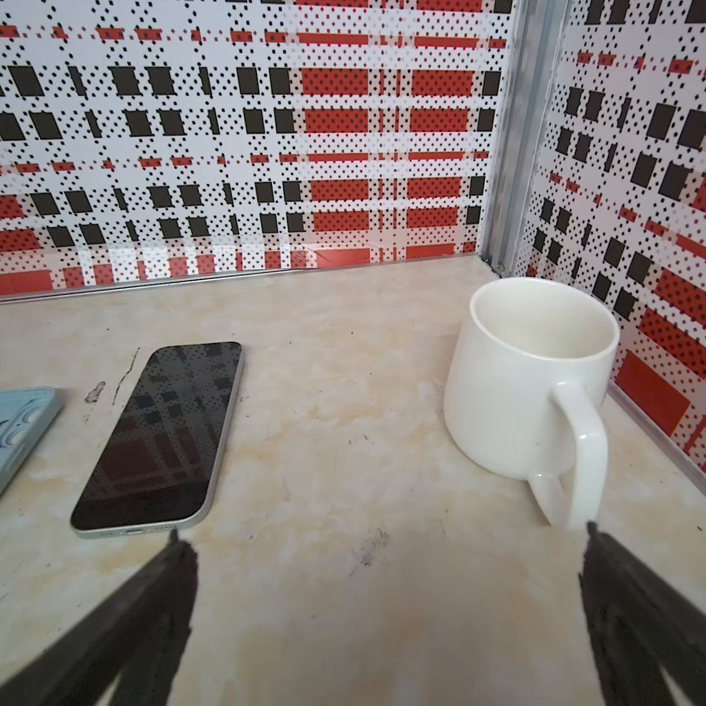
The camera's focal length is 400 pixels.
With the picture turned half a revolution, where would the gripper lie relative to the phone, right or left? Left
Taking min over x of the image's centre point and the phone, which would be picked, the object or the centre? The object
